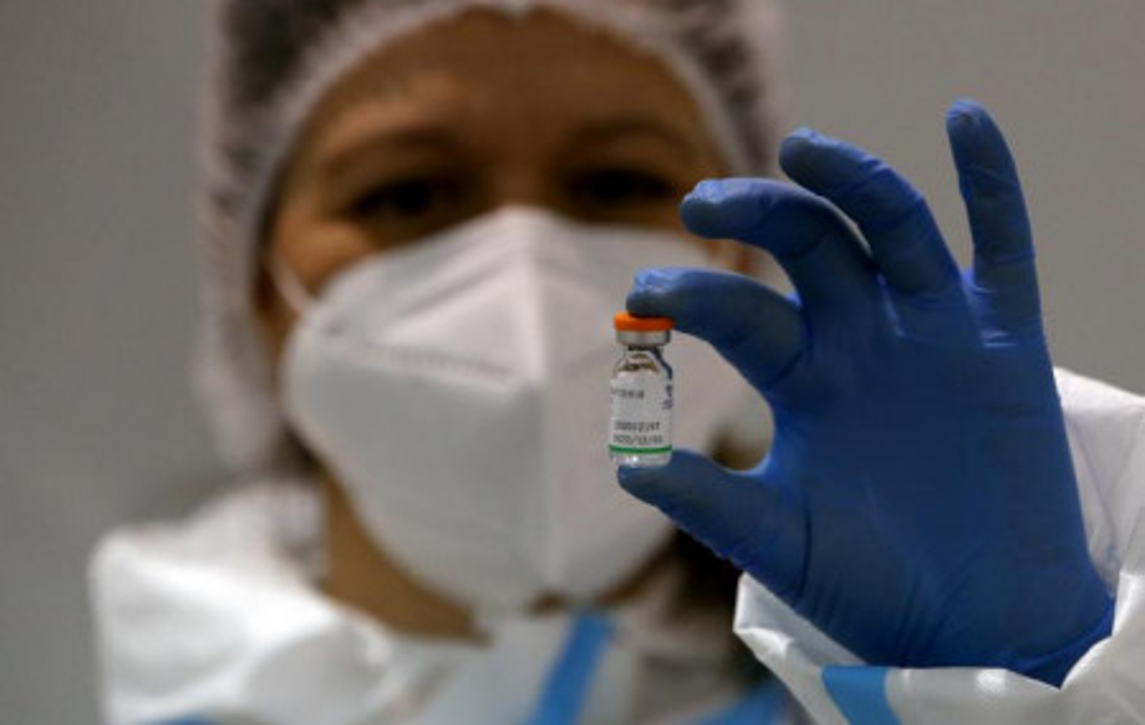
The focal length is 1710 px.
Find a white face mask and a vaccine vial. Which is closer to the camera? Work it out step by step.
White face mask: at (494, 403), depth ≈ 62.8 cm
Vaccine vial: at (642, 393), depth ≈ 41.7 cm
Comparison: 41.7 < 62.8
Closer: vaccine vial
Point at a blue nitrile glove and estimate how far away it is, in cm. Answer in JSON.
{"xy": [891, 413], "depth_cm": 43.8}
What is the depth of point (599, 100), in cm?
66.4
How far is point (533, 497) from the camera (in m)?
0.636
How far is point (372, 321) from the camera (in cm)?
66.3
